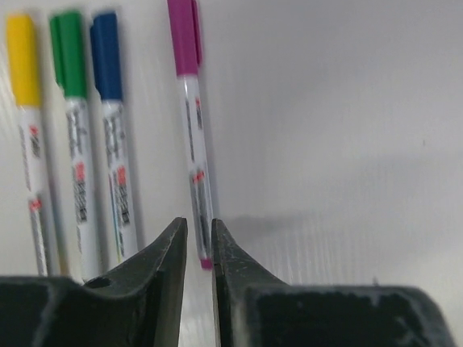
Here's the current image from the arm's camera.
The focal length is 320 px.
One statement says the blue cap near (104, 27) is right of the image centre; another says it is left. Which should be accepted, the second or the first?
the second

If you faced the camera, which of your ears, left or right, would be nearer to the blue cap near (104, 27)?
right

